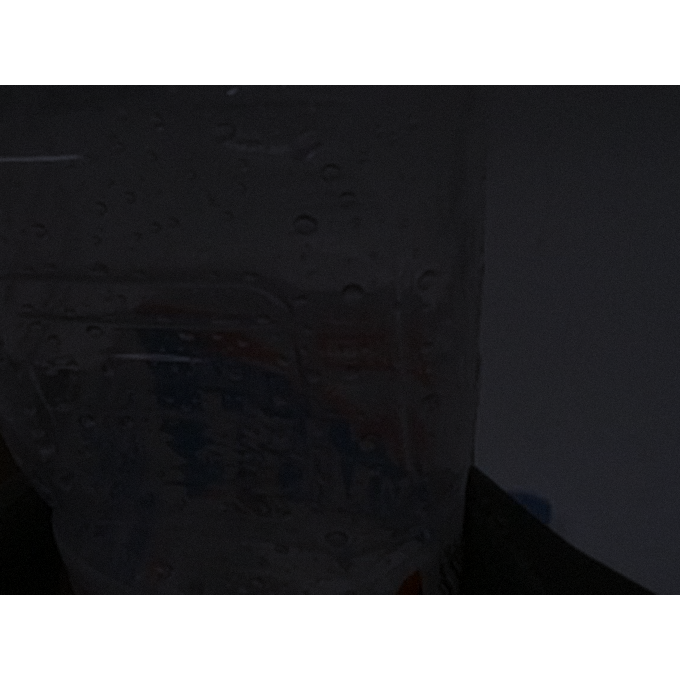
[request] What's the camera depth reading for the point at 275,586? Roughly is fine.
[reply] roughly 12 cm
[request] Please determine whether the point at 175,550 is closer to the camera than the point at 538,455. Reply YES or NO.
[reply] YES
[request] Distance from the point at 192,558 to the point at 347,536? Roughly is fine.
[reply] roughly 2 cm
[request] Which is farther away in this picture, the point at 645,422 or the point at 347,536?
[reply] the point at 645,422
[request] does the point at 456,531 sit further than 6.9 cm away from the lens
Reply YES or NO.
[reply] YES
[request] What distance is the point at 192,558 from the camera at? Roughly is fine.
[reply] roughly 12 cm
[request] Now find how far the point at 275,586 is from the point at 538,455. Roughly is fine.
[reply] roughly 42 cm
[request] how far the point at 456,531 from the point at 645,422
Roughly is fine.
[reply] roughly 41 cm
